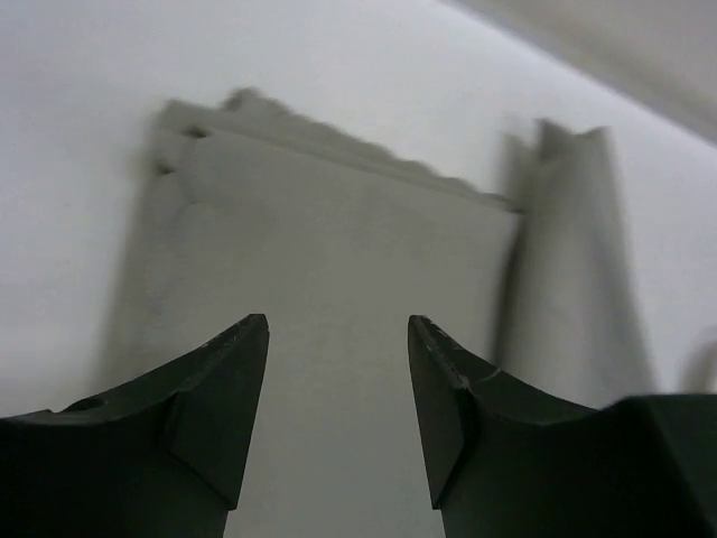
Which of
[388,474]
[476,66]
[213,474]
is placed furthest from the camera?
[476,66]

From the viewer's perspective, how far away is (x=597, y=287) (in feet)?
1.160

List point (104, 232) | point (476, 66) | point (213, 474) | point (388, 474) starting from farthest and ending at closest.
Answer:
point (476, 66)
point (388, 474)
point (104, 232)
point (213, 474)

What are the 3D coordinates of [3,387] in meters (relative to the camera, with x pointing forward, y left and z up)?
(0.195, 0.160, -0.050)

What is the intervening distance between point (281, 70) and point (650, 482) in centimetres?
29.4

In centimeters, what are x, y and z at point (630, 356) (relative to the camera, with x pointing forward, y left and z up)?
(36.0, -22.3, -6.8)

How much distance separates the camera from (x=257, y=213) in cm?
24.5

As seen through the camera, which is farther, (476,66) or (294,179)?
(476,66)

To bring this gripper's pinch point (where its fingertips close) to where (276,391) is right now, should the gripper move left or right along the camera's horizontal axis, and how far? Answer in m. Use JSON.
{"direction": "left", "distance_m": 0.040}

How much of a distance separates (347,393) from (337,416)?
1.4cm

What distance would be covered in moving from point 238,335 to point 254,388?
23 millimetres

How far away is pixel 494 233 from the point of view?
31.6cm

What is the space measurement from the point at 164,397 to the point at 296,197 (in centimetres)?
19.1

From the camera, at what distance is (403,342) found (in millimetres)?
274

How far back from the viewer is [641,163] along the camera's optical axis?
435mm

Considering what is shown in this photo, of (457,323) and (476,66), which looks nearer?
(457,323)

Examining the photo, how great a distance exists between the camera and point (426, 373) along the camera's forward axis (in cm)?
11.5

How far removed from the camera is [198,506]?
0.085m

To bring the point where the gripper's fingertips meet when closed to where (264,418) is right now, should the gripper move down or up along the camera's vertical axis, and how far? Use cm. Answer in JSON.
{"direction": "down", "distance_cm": 6.0}

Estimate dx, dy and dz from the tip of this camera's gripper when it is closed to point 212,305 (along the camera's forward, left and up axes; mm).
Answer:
(80, 72, 0)

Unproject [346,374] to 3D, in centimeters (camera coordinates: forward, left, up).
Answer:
(25.5, 0.9, -5.8)

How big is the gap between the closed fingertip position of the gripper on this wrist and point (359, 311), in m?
0.113

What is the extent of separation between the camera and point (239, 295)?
0.236 meters

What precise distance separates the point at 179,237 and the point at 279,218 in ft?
0.180

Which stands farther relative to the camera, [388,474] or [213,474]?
[388,474]

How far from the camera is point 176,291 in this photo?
0.222 meters

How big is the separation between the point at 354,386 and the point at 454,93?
23.5cm
